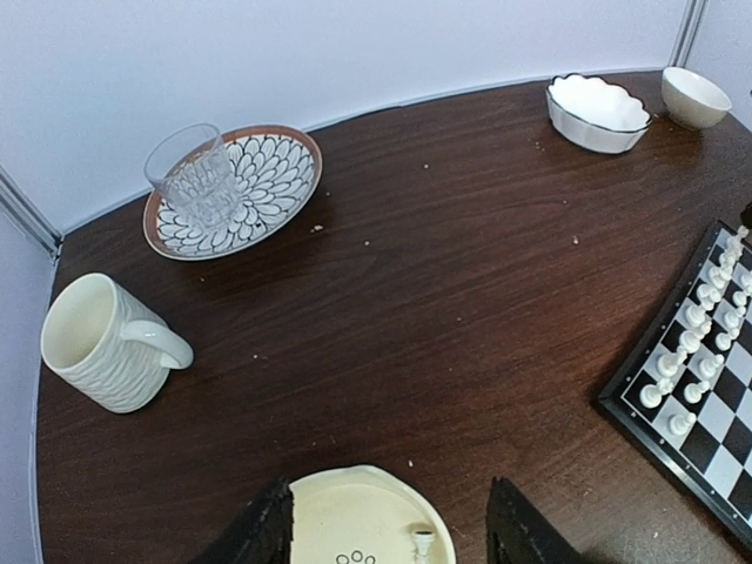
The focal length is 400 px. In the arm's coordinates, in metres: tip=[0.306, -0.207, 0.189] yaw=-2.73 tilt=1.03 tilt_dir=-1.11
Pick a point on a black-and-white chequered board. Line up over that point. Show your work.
Black-and-white chequered board: at (711, 458)
Going straight down, the gripper lands at: (411, 518)
Offset right in the image ≈ 0.231 m
Offset up in the image ≈ 0.009 m
Image right, in the arm's axes = (cos(yaw), sin(yaw)) = (cos(-2.73), sin(-2.73)) = (-0.916, -0.400)
Image up, in the arm's axes = (-sin(yaw), cos(yaw)) = (0.400, -0.916)
Move = offset right × image right + offset up × image up = 0.231 × (-0.916, -0.400) + 0.009 × (0.400, -0.916) = (-0.208, -0.101) m
New position = tip + move = (0.306, -0.207) + (-0.208, -0.101) = (0.098, -0.308) m
Length of the move = √((-0.208)² + (-0.101)²) = 0.231 m
Lined up already (within 0.02 m)? 0.231 ≥ 0.02, so no
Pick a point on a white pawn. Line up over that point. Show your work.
White pawn: at (679, 423)
Going straight down, the gripper lands at: (411, 518)
Offset right in the image ≈ 0.201 m
Offset up in the image ≈ 0.041 m
Image right, in the arm's axes = (cos(yaw), sin(yaw)) = (cos(-2.73), sin(-2.73)) = (-0.916, -0.400)
Image up, in the arm's axes = (-sin(yaw), cos(yaw)) = (0.400, -0.916)
Move = offset right × image right + offset up × image up = 0.201 × (-0.916, -0.400) + 0.041 × (0.400, -0.916) = (-0.168, -0.118) m
New position = tip + move = (0.306, -0.207) + (-0.168, -0.118) = (0.138, -0.325) m
Length of the move = √((-0.168)² + (-0.118)²) = 0.205 m
Lined up already (within 0.02 m)? 0.205 ≥ 0.02, so no
